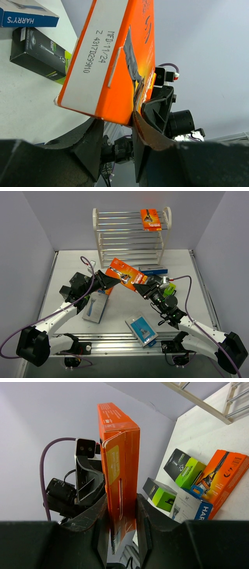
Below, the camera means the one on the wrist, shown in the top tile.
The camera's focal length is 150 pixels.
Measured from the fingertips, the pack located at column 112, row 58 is 6.7 centimeters away.
